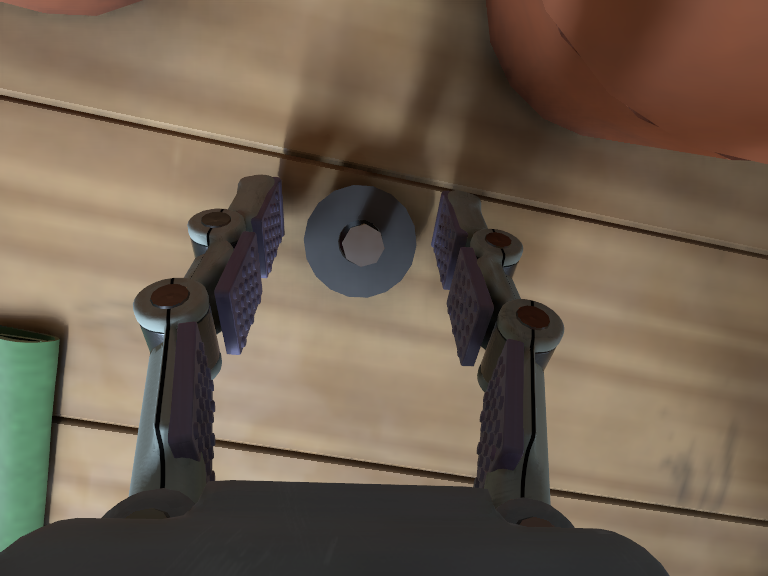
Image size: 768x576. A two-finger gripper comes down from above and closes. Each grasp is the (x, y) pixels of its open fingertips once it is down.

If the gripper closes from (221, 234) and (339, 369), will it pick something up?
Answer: No

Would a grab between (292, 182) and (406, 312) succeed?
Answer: Yes

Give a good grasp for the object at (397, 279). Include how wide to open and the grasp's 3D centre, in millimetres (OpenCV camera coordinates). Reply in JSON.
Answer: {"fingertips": [[319, 162], [394, 317]], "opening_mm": 66, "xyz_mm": [-10, -18, 164]}

